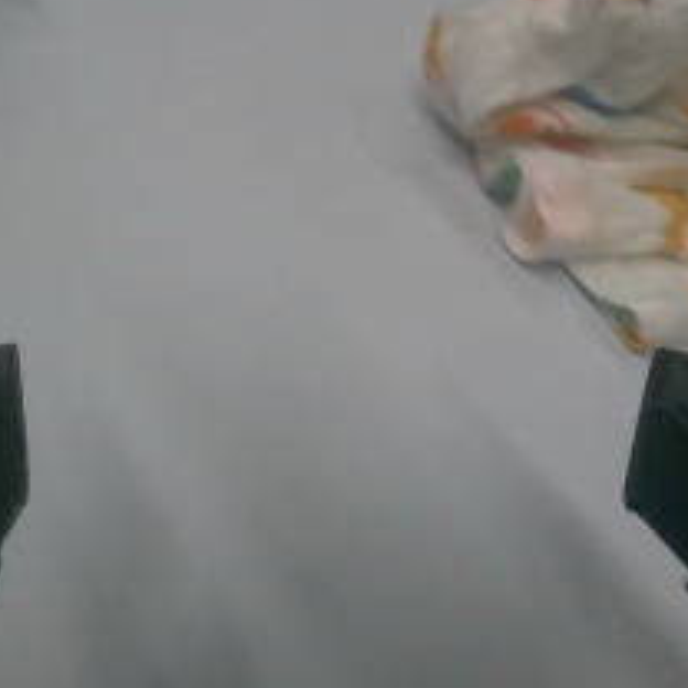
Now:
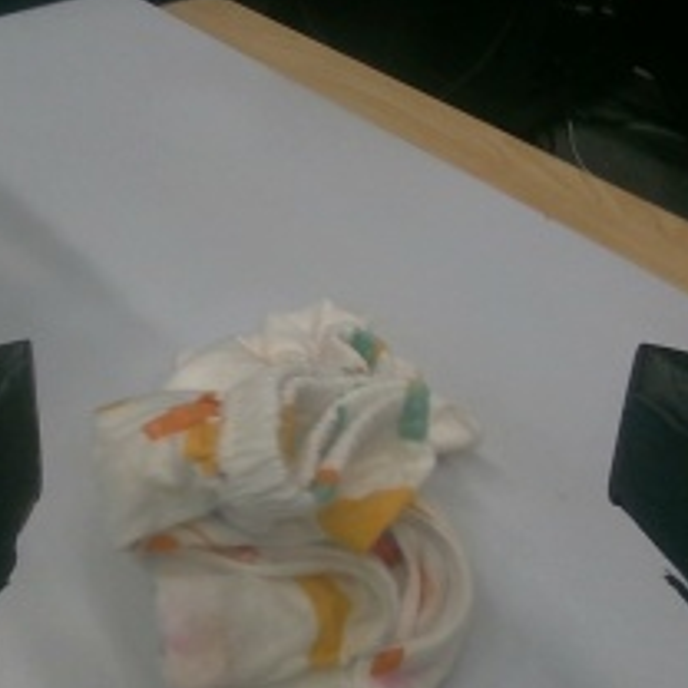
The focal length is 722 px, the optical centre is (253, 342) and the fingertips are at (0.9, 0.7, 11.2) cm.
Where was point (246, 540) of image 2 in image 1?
[604, 126]
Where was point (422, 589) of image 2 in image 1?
out of view
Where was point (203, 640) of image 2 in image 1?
[569, 197]
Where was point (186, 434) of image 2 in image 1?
out of view
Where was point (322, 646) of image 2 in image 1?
[674, 232]
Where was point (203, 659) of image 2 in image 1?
[571, 212]
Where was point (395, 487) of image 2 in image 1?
out of view
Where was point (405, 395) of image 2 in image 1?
out of view
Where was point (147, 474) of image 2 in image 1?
[533, 25]
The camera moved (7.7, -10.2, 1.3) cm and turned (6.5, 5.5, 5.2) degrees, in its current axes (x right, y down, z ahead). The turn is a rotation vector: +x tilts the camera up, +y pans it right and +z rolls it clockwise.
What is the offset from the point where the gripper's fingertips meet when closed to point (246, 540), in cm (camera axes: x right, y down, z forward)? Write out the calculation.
Match in image 1: (604, 126)
Lens distortion: small
Without the rotation = (604, 126) rotated by (-6.5, -5.5, -5.2) degrees = (498, 194)
Parallax in y = 194 - 540 = -346 px
Pixels from centre = 194 - 342 = -148 px
Depth = (focal length * move down - pixels from centre * move ahead) / parallax = (722 * (-10.2) - (-148) * 1.3) / (-346) = (-7364.4 - (-192.4)) / (-346) = -7172 / (-346) = 20.7 cm
Right of the camera = (x - centre x) * depth / focal length = (246 - 253) * 20.7 / 722 = -0.2 cm
Down from the camera = (y - centre y) * depth / focal length = (540 - 342) * 20.7 / 722 = 5.7 cm
Offset = (right, down, depth) - fingertips = (-0.2, 5.7, 20.7) - (0.9, 0.7, 11.2) = (-1.1, 5.0, 9.5) cm
Between the fingers? no
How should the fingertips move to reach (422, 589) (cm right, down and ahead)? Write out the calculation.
Match in image 1: out of view, so can't triangulate
Depth by eye ~ 21.7 cm
Right of the camera = (x - centre x) * depth / focal length = (422 - 253) * 21.7 / 722 = 5.1 cm
Down from the camera = (y - centre y) * depth / focal length = (589 - 342) * 21.7 / 722 = 7.4 cm
Offset = (right, down, depth) - fingertips = (5.1, 7.4, 21.7) - (0.9, 0.7, 11.2) = (4.2, 6.7, 10.5) cm
Between the fingers? no
